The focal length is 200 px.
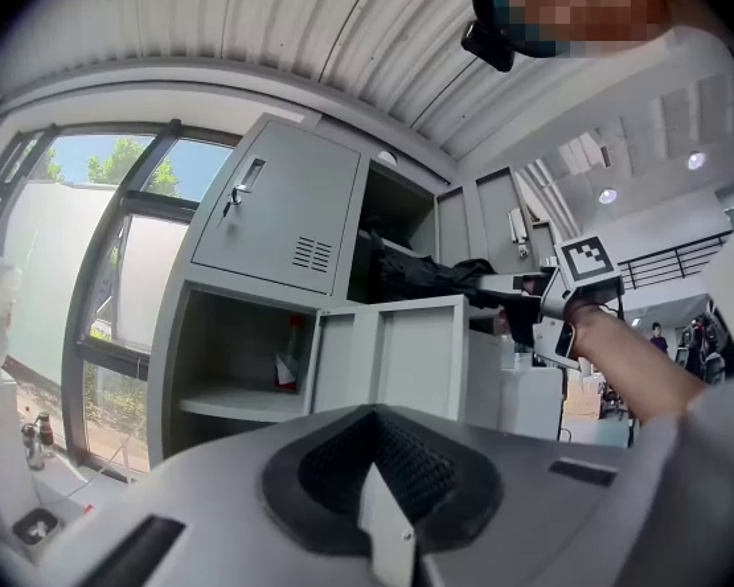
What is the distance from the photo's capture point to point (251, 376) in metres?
0.54

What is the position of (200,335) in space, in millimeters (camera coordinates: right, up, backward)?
(-417, -97, -409)

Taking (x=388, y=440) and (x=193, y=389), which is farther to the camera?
(x=193, y=389)

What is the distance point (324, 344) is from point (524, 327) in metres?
0.31

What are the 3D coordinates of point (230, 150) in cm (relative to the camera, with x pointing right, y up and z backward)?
(-90.6, 97.7, -104.2)

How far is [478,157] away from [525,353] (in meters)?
1.44

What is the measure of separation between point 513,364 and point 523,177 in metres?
4.43

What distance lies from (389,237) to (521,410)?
69.9cm

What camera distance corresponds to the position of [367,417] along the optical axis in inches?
3.57

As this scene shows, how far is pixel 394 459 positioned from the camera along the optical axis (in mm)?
77

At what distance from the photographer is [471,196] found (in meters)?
0.49

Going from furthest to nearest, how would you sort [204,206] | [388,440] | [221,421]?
[221,421], [204,206], [388,440]

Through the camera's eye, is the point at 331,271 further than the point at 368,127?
No

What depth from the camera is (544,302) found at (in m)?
0.19

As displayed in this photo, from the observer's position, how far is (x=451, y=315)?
0.644 feet

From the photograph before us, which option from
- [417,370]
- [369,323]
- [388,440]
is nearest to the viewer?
[388,440]

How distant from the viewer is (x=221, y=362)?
50.6 cm

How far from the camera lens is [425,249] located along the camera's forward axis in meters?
0.60

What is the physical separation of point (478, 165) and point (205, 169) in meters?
1.86

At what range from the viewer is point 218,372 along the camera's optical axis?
1.625 feet

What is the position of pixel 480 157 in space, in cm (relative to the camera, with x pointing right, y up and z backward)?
(84.3, 103.9, -123.7)

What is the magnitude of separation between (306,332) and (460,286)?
1.372 feet
